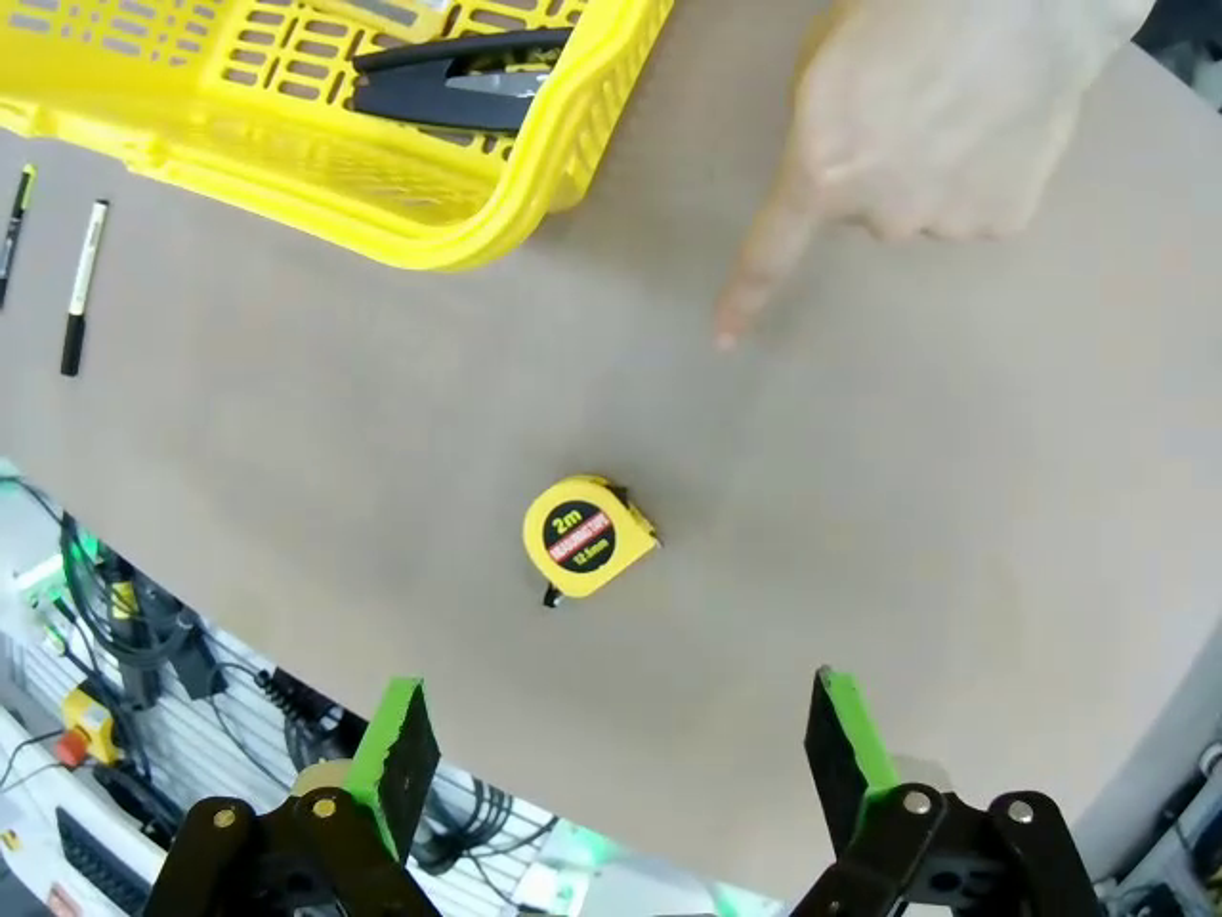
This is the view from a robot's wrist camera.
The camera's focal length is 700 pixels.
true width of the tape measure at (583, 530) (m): 0.060
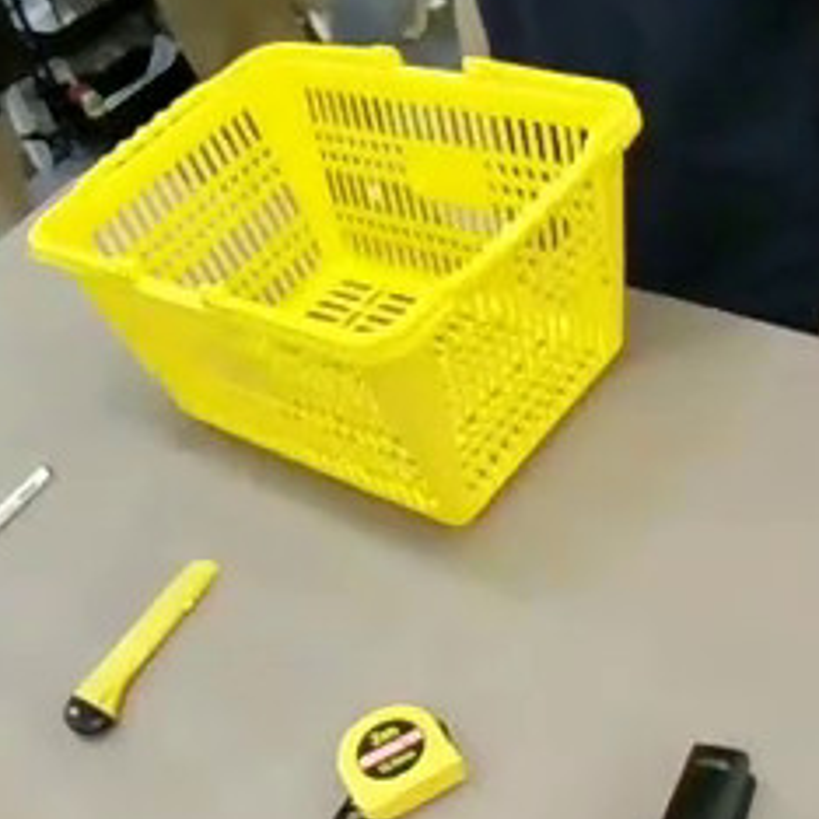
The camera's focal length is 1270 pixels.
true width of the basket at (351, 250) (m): 0.394
